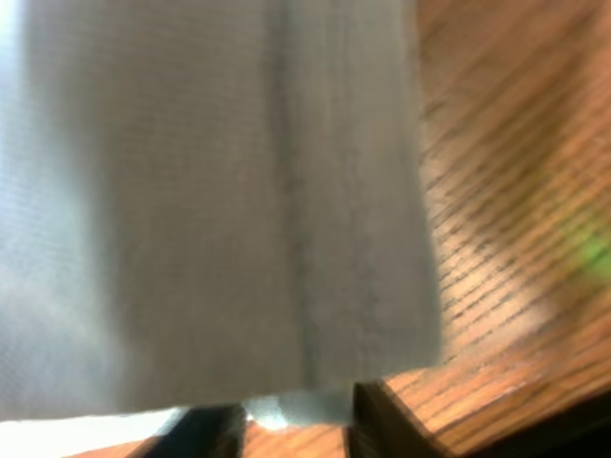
Depth reading at the point at column 518, row 294?
A) 19.9 centimetres
B) 4.4 centimetres
C) 42.4 centimetres
D) 9.3 centimetres

D) 9.3 centimetres

Please report the distance between the lens and the point at column 447, row 302.
A) 9.3 centimetres
B) 4.8 centimetres

A) 9.3 centimetres

Which is nearer in depth, the point at column 474, row 381 or the point at column 596, row 90?
A) the point at column 596, row 90
B) the point at column 474, row 381

A) the point at column 596, row 90

